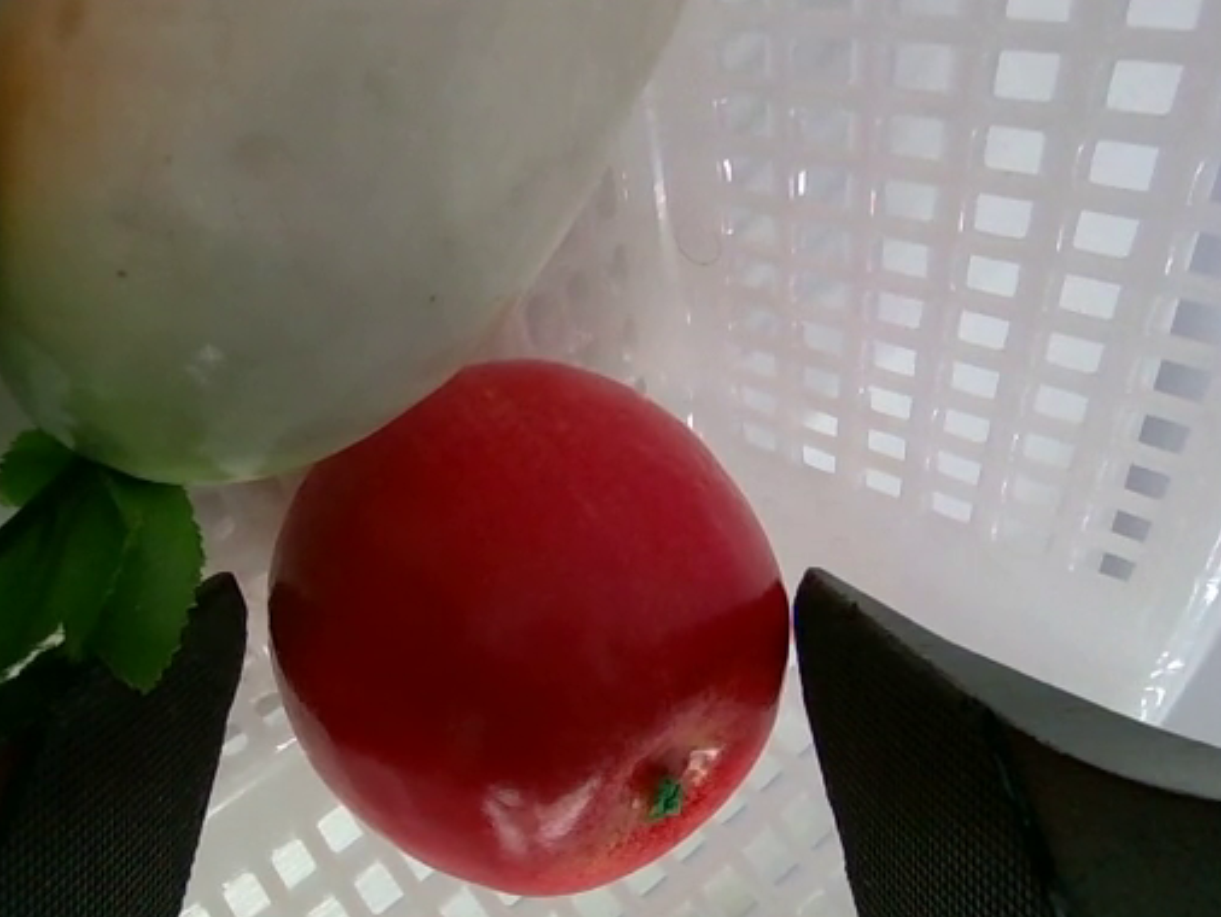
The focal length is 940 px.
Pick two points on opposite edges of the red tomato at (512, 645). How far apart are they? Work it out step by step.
Real span ≈ 7.1 cm
Edge pixels: (320, 772), (742, 495)
Span in the image = √((742 − 320)² + (772 − 495)²) = 505 px
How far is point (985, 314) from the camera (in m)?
0.144
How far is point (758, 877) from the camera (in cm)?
17.2
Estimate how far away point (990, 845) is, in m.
0.084
